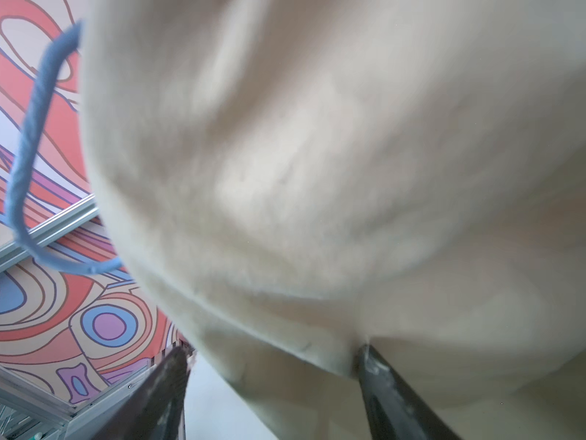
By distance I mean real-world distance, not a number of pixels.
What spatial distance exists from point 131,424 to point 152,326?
0.615m

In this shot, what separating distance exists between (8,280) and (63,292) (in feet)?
0.276

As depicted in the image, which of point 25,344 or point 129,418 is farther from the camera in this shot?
point 25,344

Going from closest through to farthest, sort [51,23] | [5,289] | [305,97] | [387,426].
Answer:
1. [305,97]
2. [387,426]
3. [51,23]
4. [5,289]

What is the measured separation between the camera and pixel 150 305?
53.8cm

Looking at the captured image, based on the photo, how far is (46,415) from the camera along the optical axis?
0.498 meters

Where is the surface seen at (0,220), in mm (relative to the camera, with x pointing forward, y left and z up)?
(364, 486, 0)

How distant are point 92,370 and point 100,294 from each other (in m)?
0.199

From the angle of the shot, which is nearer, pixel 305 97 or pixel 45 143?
pixel 305 97

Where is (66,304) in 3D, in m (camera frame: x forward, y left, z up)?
(0.458, 0.462, -0.160)

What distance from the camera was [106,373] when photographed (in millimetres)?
550

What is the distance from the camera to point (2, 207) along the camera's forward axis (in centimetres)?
35.9

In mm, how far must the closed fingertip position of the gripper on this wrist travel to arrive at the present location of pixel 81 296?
573

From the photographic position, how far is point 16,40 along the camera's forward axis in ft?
0.992

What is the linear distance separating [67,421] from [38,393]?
97 millimetres

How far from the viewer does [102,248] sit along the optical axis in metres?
0.453

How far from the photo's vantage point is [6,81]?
31.2 cm

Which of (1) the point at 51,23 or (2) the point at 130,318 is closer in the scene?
(1) the point at 51,23

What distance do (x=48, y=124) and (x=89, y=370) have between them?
0.505 m

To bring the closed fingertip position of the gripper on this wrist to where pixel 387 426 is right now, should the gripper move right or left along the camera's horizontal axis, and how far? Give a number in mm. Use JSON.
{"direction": "right", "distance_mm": 38}

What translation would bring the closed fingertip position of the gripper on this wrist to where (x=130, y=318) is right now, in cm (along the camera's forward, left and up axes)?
(43.2, 36.2, -15.7)

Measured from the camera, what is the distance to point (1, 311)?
0.413m

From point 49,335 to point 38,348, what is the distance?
0.034m

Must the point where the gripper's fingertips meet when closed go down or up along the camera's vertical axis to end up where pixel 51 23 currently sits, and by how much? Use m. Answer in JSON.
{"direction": "up", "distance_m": 0.308}

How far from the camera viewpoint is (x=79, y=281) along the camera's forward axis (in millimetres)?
454

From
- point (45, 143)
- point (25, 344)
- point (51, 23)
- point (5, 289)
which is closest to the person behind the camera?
point (51, 23)

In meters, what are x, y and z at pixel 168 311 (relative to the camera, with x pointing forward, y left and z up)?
(0.080, 0.043, -0.029)
